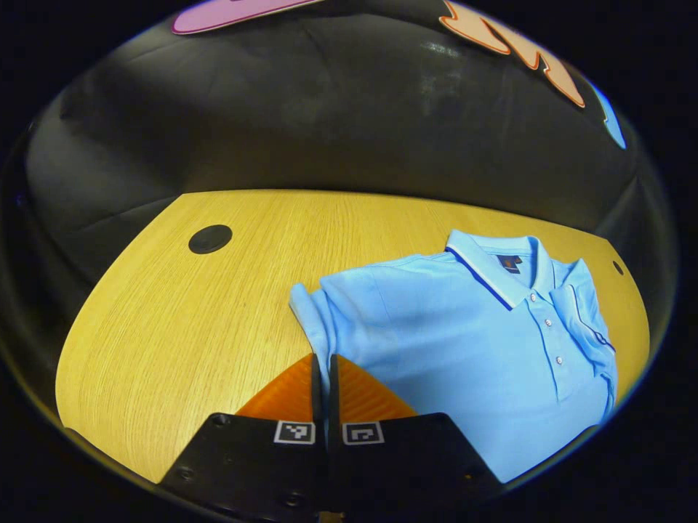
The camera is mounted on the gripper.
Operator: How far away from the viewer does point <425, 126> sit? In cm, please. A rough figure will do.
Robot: Maybe 22 cm.
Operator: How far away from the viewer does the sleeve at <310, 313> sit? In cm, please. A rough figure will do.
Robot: Maybe 16 cm.
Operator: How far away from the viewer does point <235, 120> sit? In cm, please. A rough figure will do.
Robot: Maybe 20 cm.
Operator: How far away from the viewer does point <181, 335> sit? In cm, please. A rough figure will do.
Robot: Maybe 13 cm.
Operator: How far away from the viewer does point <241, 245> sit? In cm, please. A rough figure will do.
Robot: Maybe 20 cm.
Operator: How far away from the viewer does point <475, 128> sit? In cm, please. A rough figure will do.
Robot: Maybe 22 cm.
